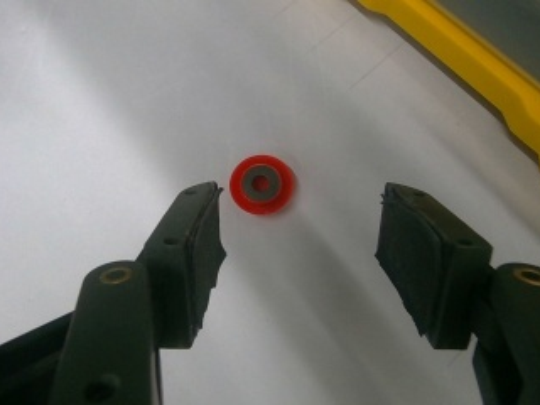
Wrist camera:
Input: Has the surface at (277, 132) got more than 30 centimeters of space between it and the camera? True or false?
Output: false
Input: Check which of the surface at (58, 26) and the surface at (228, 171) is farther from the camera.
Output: surface at (58, 26)
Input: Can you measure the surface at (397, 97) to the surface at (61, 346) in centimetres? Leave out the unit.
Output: 18
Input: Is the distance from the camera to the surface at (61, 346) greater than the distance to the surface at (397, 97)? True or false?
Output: false
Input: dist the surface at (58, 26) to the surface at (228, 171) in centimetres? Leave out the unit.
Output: 13
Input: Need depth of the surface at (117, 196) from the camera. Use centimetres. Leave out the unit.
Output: 18
